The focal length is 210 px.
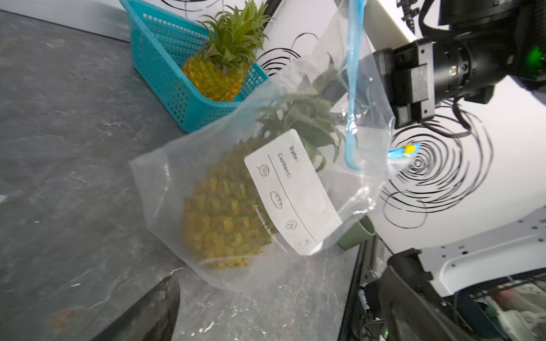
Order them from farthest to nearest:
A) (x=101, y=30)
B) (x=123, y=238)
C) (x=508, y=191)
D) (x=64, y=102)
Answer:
(x=508, y=191) → (x=101, y=30) → (x=64, y=102) → (x=123, y=238)

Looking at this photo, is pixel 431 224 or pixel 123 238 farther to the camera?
pixel 431 224

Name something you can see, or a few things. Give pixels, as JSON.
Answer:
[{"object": "pineapple", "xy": [220, 217]}, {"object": "opened bag", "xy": [172, 185]}]

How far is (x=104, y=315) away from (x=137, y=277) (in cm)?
3.9

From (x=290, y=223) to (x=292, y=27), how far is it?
72.6 centimetres

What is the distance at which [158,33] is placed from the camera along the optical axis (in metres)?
0.440

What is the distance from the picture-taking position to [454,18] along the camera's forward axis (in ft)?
0.625

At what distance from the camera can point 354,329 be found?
1.249 ft

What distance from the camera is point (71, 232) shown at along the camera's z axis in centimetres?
22.3

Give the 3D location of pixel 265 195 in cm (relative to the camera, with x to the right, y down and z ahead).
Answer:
(-0.6, 2.0, 17.9)

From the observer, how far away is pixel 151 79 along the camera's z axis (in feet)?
1.320

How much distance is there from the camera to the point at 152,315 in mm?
78

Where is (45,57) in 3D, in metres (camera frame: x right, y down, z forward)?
(-0.349, -0.164, 0.323)

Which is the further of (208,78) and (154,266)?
(208,78)

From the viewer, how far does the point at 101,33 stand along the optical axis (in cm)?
45.8

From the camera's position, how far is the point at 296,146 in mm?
168

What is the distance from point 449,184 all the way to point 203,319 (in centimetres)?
69.8

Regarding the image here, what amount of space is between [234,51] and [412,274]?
0.489 m
